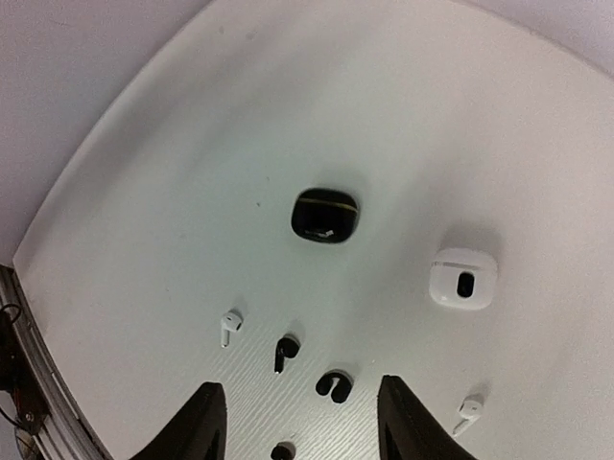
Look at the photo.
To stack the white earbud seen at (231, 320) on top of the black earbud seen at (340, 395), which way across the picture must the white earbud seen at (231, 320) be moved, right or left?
right
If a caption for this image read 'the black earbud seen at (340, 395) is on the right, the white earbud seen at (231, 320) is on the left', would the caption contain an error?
no
